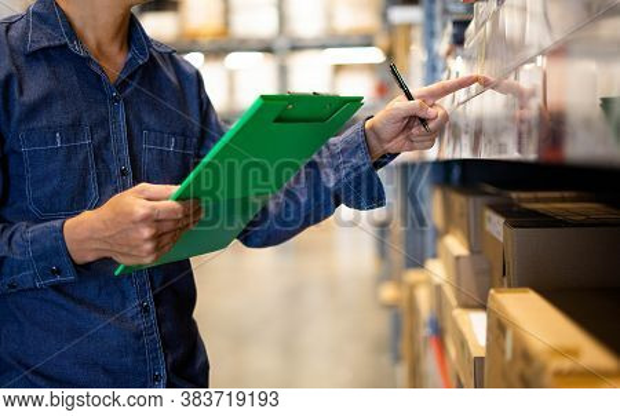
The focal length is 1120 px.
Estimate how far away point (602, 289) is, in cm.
136.8
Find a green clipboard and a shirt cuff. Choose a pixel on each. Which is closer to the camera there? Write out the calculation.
Green clipboard: at (255, 165), depth ≈ 142.9 cm
Shirt cuff: at (358, 171), depth ≈ 159.1 cm
Compare the depths: 142.9 < 159.1
Answer: green clipboard
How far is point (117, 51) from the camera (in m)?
1.581
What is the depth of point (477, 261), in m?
1.781
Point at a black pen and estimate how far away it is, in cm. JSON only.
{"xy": [407, 91], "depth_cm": 149.2}
